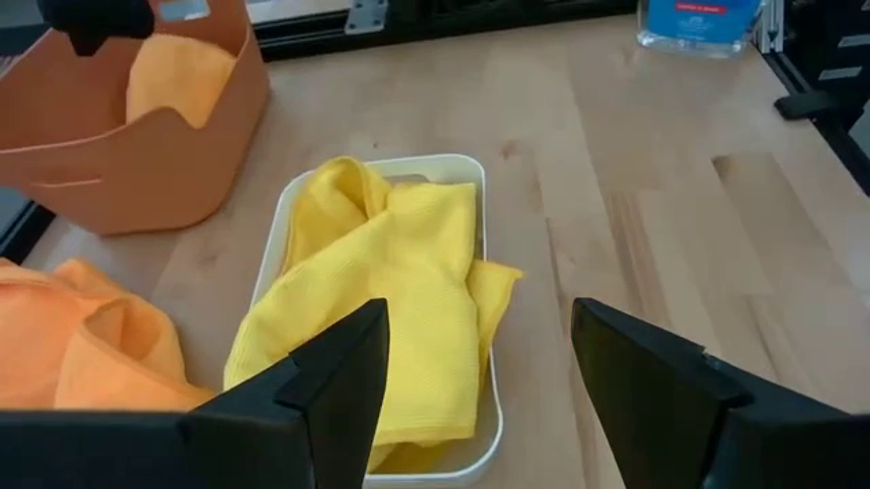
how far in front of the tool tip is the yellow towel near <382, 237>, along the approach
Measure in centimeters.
14.8

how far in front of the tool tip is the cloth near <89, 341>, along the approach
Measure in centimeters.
13.6

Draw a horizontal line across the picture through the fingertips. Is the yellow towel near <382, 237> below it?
no

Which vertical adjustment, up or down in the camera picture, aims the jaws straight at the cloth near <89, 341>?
down

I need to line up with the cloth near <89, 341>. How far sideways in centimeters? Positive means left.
+22.6

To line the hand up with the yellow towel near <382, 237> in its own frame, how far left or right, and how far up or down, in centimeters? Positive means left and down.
[+4.3, +2.6]

